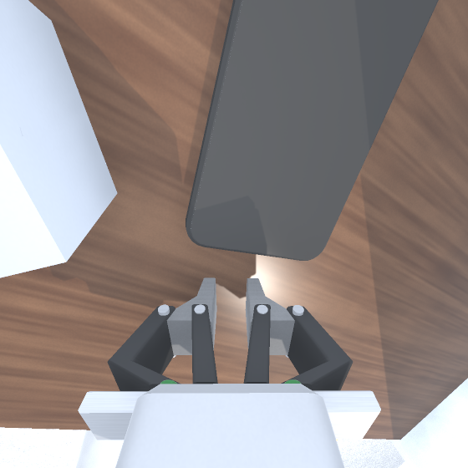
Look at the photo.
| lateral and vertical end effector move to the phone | 1.0in to the right, 3.3in up |
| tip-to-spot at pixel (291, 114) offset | 0.9in to the right, 3.3in up, 0.4in forward |
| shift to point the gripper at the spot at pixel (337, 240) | 2.4in to the right, 0.8in up |
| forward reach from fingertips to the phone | 0.4in |
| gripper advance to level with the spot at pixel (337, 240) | 0.8in |
